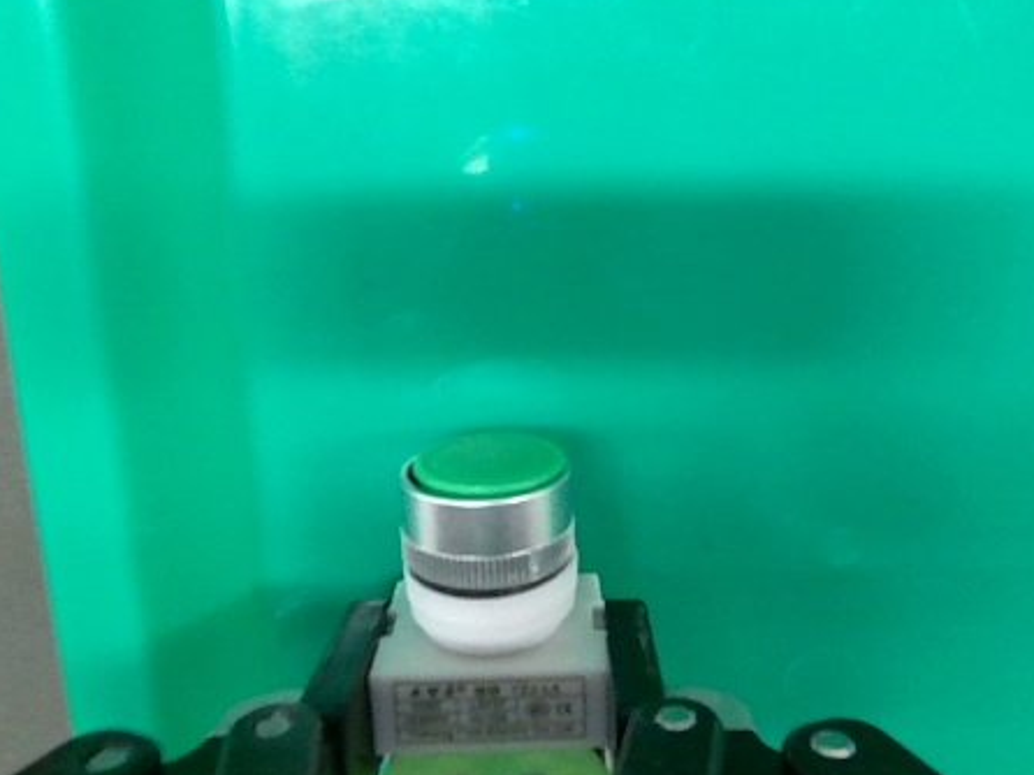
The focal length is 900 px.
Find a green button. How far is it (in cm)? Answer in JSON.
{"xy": [474, 467], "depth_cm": 14.4}
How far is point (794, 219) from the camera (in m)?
0.153
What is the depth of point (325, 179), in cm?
15.0
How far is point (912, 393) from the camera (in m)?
0.162
